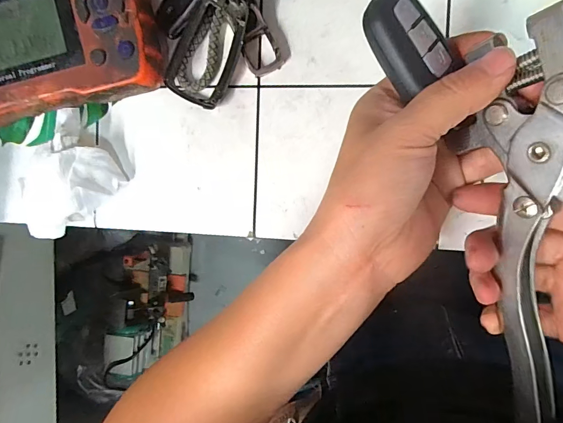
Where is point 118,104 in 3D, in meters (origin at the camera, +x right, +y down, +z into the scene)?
(-0.119, -0.078, 0.268)

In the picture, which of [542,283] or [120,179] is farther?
[120,179]

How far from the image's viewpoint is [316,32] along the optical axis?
0.792 feet

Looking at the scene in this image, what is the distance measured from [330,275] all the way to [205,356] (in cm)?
8.6

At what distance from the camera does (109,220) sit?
273mm

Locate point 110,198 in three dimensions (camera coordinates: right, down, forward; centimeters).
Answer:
(-12.1, -1.0, 26.3)

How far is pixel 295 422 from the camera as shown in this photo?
1.090 ft

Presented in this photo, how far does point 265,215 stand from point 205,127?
0.245ft

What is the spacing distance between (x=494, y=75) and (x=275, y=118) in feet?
0.447

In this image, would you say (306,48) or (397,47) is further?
(306,48)

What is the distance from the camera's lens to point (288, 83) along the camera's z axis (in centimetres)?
24.7

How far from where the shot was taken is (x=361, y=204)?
15.2 cm

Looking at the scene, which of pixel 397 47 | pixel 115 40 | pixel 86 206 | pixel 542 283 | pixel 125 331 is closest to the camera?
pixel 397 47

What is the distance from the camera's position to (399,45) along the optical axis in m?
0.159

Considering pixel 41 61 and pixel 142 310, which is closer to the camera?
pixel 41 61

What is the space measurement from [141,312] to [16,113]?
752 mm

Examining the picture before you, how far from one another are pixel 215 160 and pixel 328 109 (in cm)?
8.6

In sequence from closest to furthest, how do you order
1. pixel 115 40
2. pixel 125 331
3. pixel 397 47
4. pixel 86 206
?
pixel 397 47 → pixel 115 40 → pixel 86 206 → pixel 125 331

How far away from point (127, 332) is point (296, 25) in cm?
83.8

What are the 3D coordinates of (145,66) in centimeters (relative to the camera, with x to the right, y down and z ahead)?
(-8.5, -9.1, 22.8)

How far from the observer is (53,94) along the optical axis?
0.237 m

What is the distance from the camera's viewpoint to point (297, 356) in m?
0.184

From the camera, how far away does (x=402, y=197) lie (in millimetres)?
153
